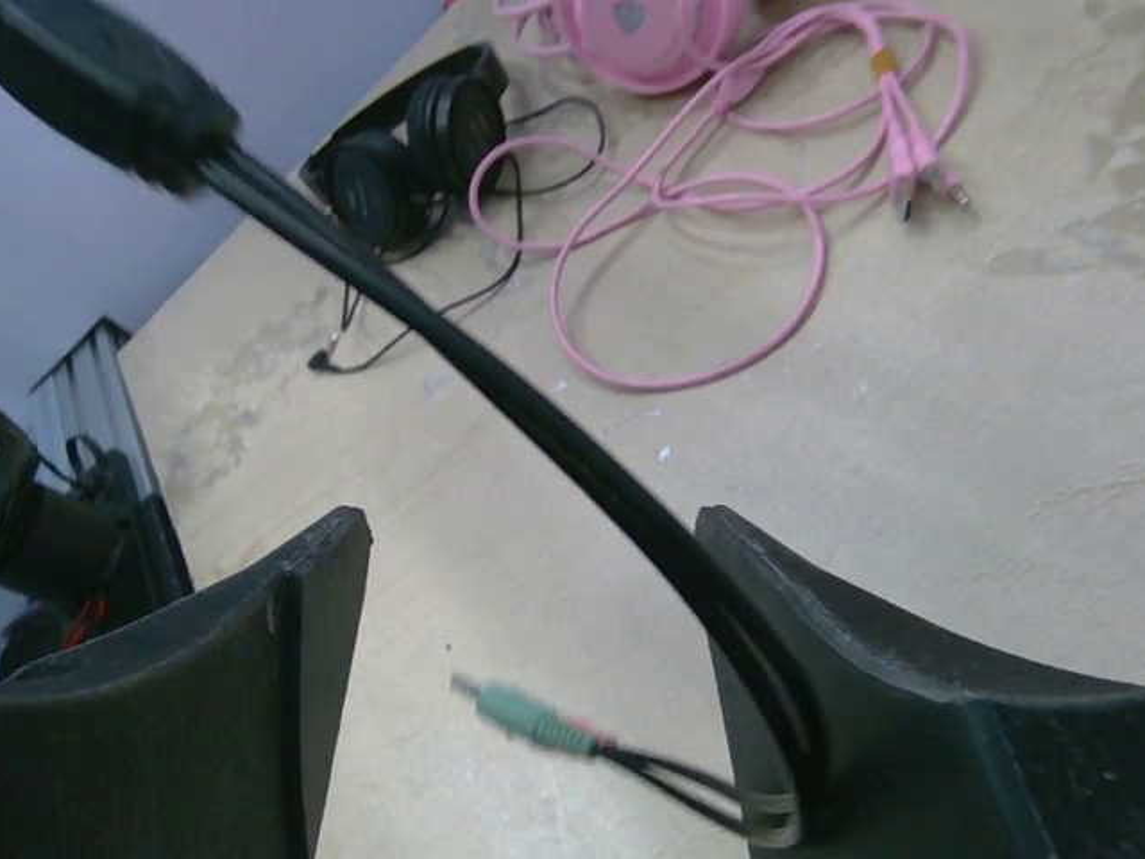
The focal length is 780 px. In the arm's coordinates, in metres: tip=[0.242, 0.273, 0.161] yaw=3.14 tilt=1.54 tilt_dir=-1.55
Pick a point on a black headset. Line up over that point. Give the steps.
Black headset: pixel (380, 178)
Where the gripper would land: (530, 521)
Error right in the image ≈ -0.156 m
Error up in the image ≈ 0.323 m
Image right, in the arm's axes = (cos(yaw), sin(yaw)) = (cos(3.14), sin(3.14)) = (-1.000, 0.002)
Image up, in the arm's axes = (-sin(yaw), cos(yaw)) = (-0.002, -1.000)
Move = error right * image right + error up * image up = -0.156 * (-1.000, 0.002) + 0.323 * (-0.002, -1.000) = (0.155, -0.323) m
Goal = tip + move = (0.242, 0.273) + (0.155, -0.323) = (0.397, -0.050) m
Length of the move = sqrt(0.155^2 + (-0.323)^2) = 0.358 m
Lined up to begin with (within 0.02 m)? 0.358 >= 0.02, so no
